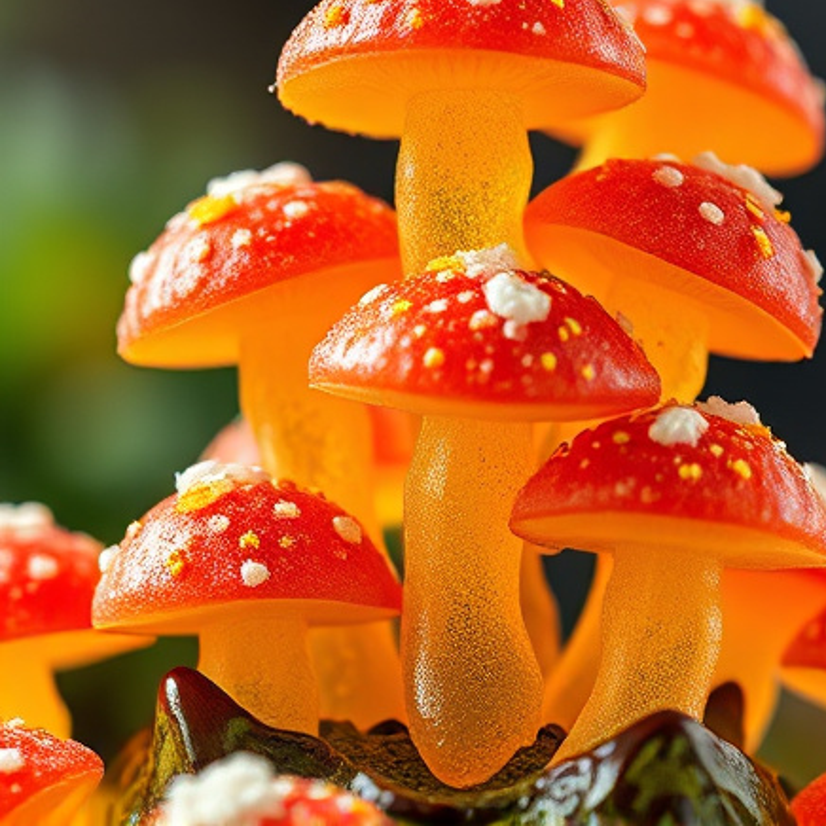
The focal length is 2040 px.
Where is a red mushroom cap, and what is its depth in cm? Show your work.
Location: (459, 33)
Endpoints: (285, 48), (618, 21)
Apparent span = √((618 - 285)² + (48 - 21)²) = 334 px
Actual span ≈ 2.6 cm
Depth = focal length · actual span / apparent span = 2040 · 2.6 / 334 = 15.9 cm
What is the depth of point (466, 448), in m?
0.168
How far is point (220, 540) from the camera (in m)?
0.157
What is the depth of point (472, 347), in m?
0.148
